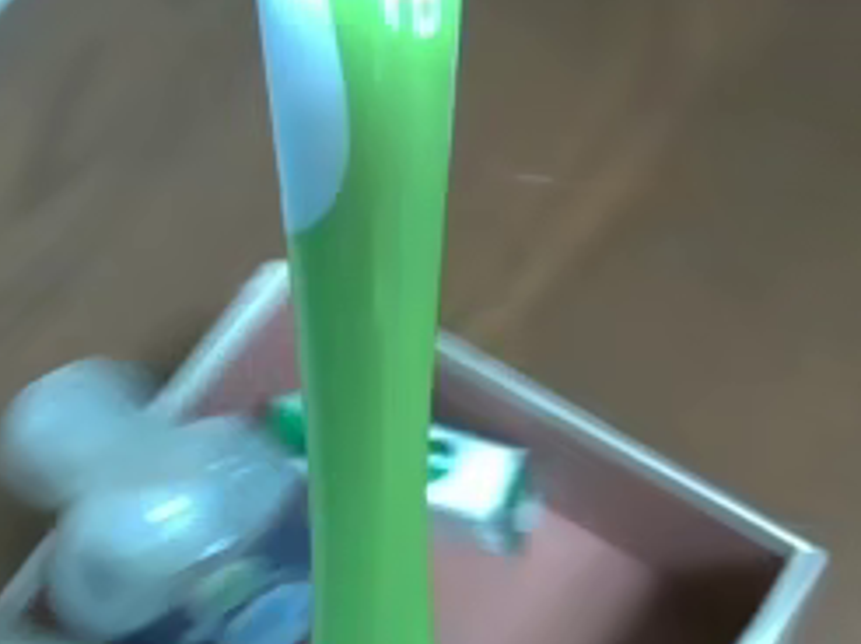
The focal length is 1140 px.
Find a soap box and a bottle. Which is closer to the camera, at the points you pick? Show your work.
Soap box: pixel (610, 631), depth ~ 39.3 cm
Bottle: pixel (176, 572), depth ~ 32.2 cm
Compare the depths: 32.2 < 39.3
Closer to the camera: bottle
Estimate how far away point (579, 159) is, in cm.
47.2
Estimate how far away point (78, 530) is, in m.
0.31
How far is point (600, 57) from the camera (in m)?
0.49
